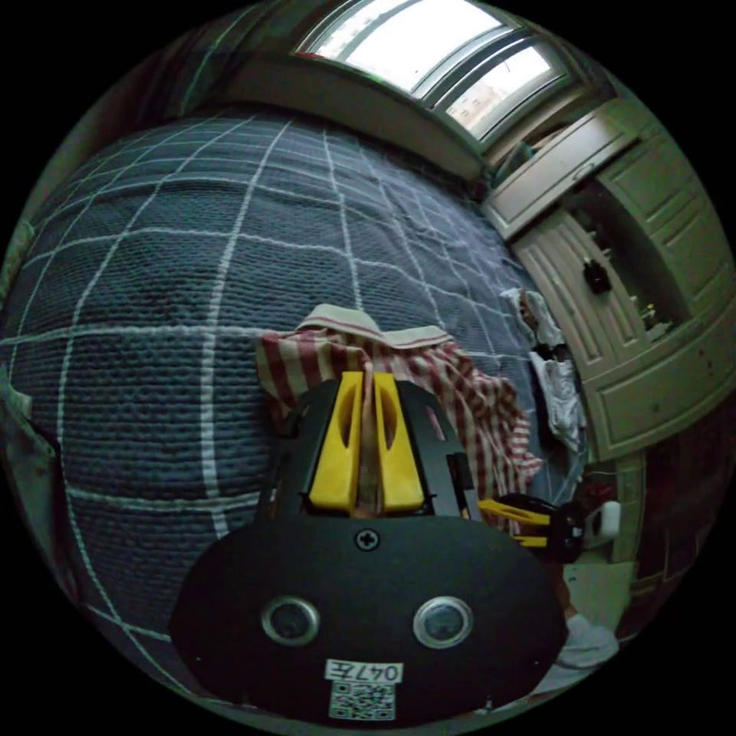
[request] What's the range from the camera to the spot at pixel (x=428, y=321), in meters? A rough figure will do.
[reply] 0.36 m.
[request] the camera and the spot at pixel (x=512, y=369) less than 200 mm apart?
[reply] No.
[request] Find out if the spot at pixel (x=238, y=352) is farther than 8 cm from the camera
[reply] Yes.
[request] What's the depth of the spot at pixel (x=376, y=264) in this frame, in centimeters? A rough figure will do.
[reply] 33 cm.
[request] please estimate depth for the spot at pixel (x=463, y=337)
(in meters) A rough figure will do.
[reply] 0.41 m.
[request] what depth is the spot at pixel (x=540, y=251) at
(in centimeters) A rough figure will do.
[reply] 91 cm.
